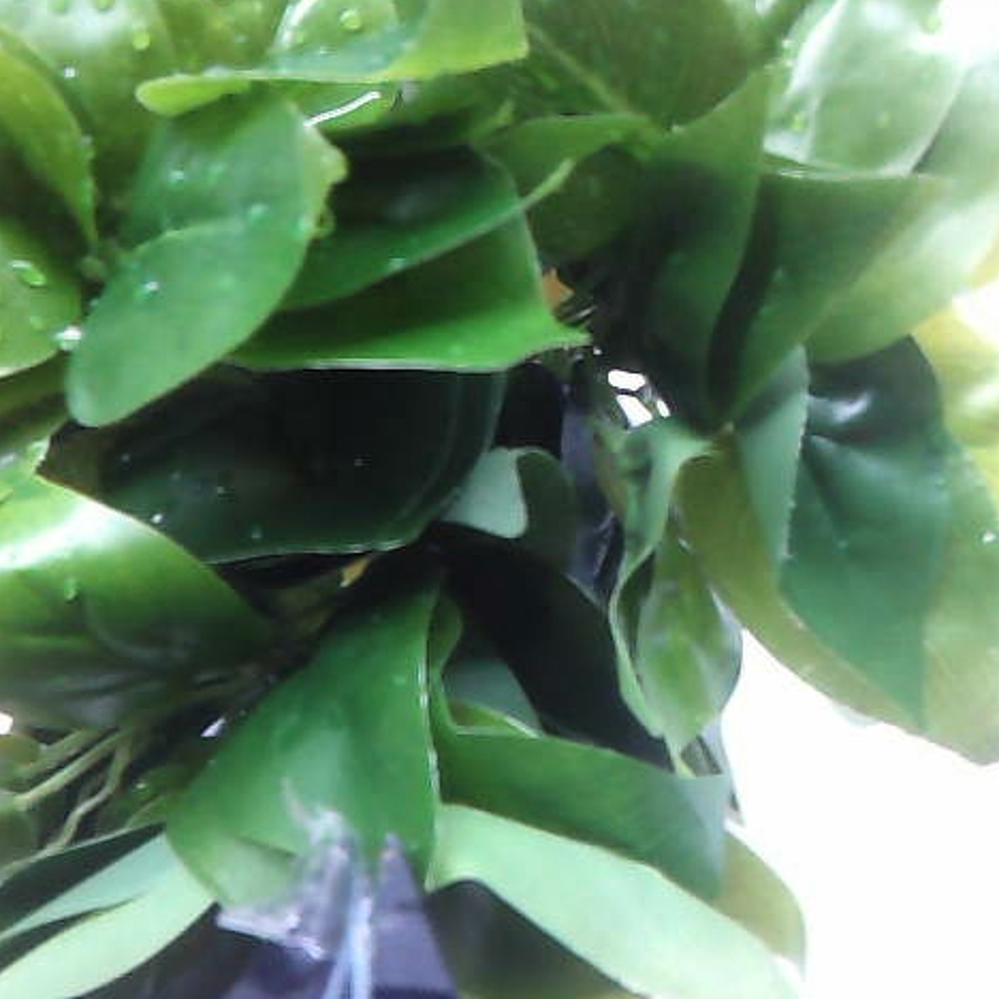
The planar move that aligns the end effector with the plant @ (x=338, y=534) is 8 millimetres left and 9 millimetres up.
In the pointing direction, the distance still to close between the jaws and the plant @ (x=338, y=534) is 50 millimetres.
